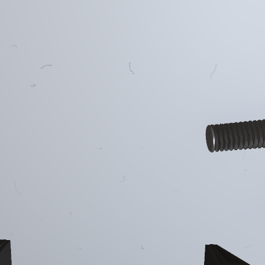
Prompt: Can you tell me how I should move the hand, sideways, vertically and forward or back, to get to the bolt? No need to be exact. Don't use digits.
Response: Eighty-two millimetres to the right, sixty-one millimetres up, seventeen millimetres forward.

